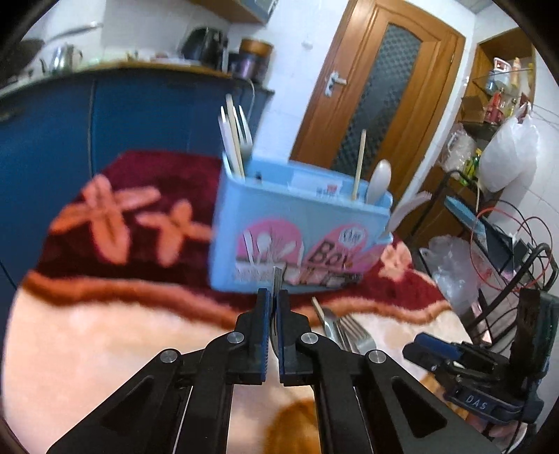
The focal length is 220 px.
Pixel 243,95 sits 984 mm from the camera.
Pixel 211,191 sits 308 mm from the camera.
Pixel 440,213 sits 650 mm from the camera.
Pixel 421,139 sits 1087 mm from the camera.
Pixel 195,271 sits 195 mm from the camera.
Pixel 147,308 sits 145 mm from the camera.
